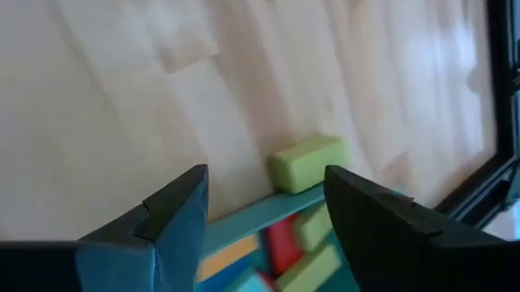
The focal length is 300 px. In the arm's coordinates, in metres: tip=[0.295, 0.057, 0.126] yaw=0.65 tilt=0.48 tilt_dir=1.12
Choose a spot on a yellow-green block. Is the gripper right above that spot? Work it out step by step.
Yellow-green block: at (298, 163)
Spot straight below the gripper: (181, 126)
Offset right in the picture: about 0.090 m
Offset up in the picture: about -0.032 m
Picture right, in the arm's axes = (cos(yaw), sin(yaw)) = (cos(0.65), sin(0.65)) = (0.796, 0.605)
Picture up, in the arm's axes = (-sin(yaw), cos(yaw)) = (-0.605, 0.796)
Move = offset right * picture right + offset up * picture up = 0.090 * (0.796, 0.605) + (-0.032) * (-0.605, 0.796) = (0.091, 0.029) m
Target = tip + move = (0.295, 0.057) + (0.091, 0.029) = (0.386, 0.086) m
Distance to move = sqrt(0.091^2 + 0.029^2) = 0.096 m
Lined up (within 0.02 m)? 0.096 >= 0.02, so no
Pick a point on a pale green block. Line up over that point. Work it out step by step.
Pale green block: at (317, 265)
Spot straight below the gripper: (181, 126)
Offset right in the picture: about 0.117 m
Offset up in the picture: about -0.133 m
Picture right, in the arm's axes = (cos(yaw), sin(yaw)) = (cos(0.65), sin(0.65)) = (0.796, 0.605)
Picture up, in the arm's axes = (-sin(yaw), cos(yaw)) = (-0.605, 0.796)
Move = offset right * picture right + offset up * picture up = 0.117 * (0.796, 0.605) + (-0.133) * (-0.605, 0.796) = (0.174, -0.035) m
Target = tip + move = (0.295, 0.057) + (0.174, -0.035) = (0.469, 0.022) m
Distance to move = sqrt(0.174^2 + (-0.035)^2) = 0.177 m
Lined up before the move (within 0.02 m)? 0.177 >= 0.02, so no
